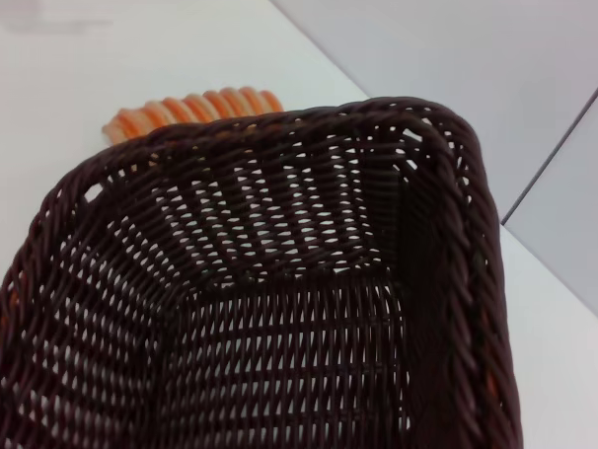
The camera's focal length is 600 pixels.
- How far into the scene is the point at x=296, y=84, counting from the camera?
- 0.597 meters
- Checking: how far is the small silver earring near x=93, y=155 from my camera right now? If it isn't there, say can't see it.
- can't see it
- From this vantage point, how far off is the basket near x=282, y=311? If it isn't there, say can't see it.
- 0.399 meters
